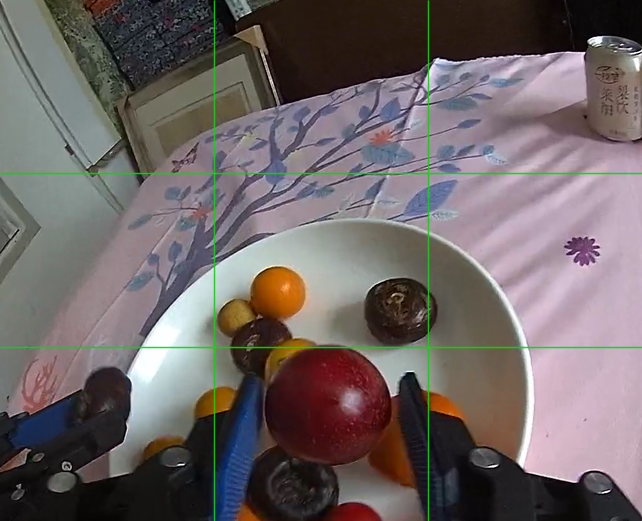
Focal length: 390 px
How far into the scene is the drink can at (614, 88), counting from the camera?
It's 0.243 m away.
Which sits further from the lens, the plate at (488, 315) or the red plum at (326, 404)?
The plate is more distant.
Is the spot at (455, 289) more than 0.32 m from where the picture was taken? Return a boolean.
False
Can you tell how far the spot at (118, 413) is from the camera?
0.168 m.
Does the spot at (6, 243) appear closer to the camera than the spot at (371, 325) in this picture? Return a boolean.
False
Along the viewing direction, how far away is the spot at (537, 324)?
0.200 m from the camera.
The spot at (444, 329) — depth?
0.208 m from the camera.
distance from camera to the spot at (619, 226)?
Its depth is about 0.217 m.
